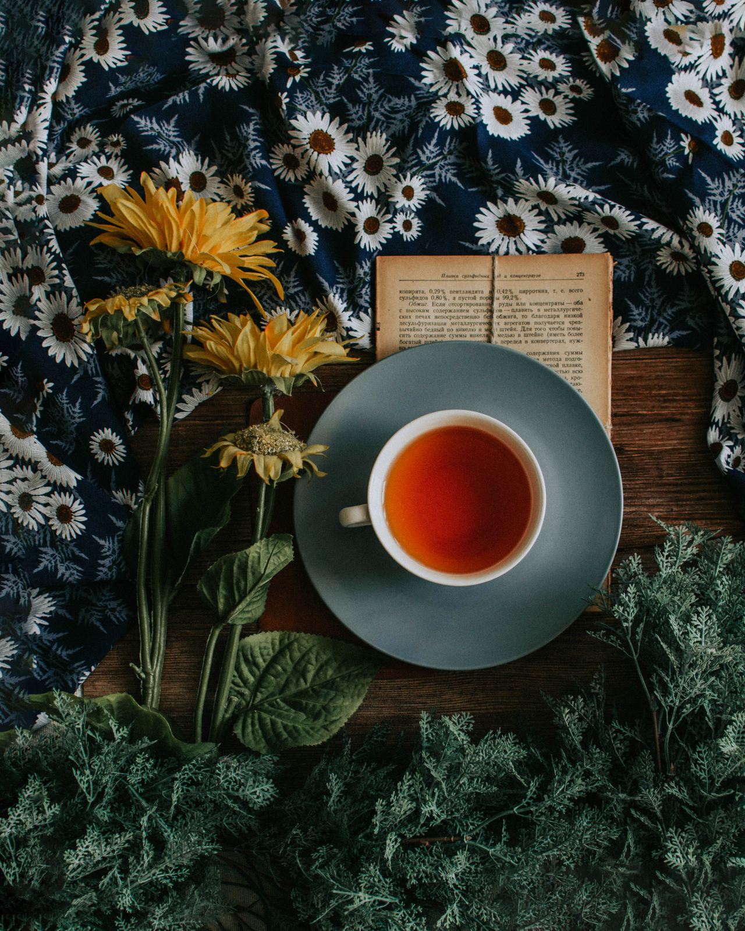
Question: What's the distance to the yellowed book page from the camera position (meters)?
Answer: Approximately 0.605 m.

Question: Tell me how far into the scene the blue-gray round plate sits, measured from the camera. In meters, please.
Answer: It's 0.570 m away.

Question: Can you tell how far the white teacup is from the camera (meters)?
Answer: The camera is 0.552 m from the white teacup.

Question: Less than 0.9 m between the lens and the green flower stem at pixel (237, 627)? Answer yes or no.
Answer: Yes.

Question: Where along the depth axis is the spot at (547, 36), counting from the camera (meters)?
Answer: The camera is 0.615 m from the spot at (547, 36).

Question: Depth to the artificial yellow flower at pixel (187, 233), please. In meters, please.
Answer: The artificial yellow flower at pixel (187, 233) sits about 0.544 m away.

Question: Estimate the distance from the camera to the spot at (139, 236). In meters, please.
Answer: Around 0.550 m.

